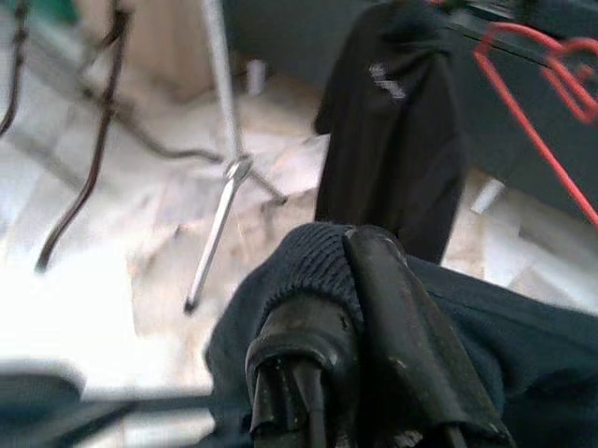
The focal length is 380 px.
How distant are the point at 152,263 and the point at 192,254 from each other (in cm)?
10.4

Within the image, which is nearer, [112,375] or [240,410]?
[240,410]

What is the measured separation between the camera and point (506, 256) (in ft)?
3.909

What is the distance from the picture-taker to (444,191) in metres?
0.404

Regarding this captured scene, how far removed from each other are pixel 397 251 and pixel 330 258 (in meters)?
0.014

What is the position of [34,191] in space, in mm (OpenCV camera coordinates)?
(-784, -83, 1109)

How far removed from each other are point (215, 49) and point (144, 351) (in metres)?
0.668

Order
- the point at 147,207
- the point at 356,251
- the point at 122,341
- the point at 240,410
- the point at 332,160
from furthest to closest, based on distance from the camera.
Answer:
the point at 147,207 → the point at 122,341 → the point at 332,160 → the point at 240,410 → the point at 356,251

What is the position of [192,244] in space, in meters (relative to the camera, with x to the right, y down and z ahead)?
(-0.301, 0.068, 1.065)

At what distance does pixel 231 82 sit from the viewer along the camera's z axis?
72.6 cm

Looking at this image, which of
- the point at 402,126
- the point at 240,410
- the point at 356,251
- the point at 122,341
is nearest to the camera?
the point at 356,251

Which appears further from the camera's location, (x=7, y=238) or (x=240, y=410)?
(x=7, y=238)

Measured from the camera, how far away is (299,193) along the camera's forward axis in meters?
1.245

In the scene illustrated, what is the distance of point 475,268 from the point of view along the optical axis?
1141mm

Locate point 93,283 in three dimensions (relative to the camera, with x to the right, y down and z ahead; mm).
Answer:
(-522, 160, 953)

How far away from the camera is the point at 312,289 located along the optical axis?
6.4 cm

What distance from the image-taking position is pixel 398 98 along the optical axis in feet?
1.412

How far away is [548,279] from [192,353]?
1055 mm

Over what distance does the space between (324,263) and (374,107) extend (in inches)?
17.60

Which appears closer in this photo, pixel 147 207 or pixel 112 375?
pixel 112 375

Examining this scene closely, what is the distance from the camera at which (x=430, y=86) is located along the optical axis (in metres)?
0.394

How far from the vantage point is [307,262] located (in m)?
0.070

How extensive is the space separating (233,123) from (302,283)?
74.7 centimetres
